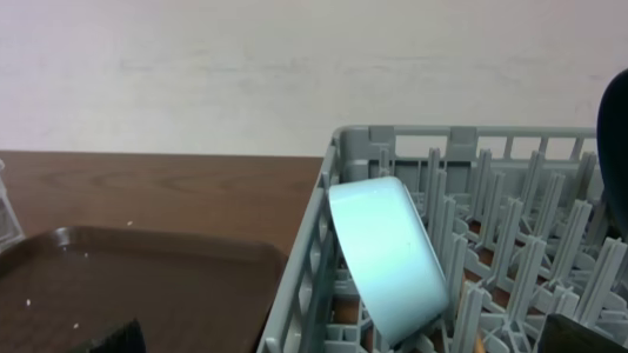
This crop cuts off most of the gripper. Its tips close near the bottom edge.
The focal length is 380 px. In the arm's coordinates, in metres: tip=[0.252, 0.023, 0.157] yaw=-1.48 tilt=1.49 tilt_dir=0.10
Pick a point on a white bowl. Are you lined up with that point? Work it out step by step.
White bowl: at (389, 254)
Spot straight below the gripper: below the picture
Error right in the picture ≈ 0.023 m
Error up in the picture ≈ 0.115 m
Picture right, in the arm's axes = (cos(yaw), sin(yaw)) = (cos(-1.48), sin(-1.48)) = (0.091, -0.996)
Picture up, in the arm's axes = (-sin(yaw), cos(yaw)) = (0.996, 0.091)
Move = error right · picture right + error up · picture up = 0.023 · (0.091, -0.996) + 0.115 · (0.996, 0.091) = (0.117, -0.012) m
Goal = tip + move = (0.252, 0.023) + (0.117, -0.012) = (0.369, 0.011) m
Length of the move = √(0.117² + (-0.012)²) = 0.118 m
Lined up (within 0.02 m)? 0.118 ≥ 0.02, so no
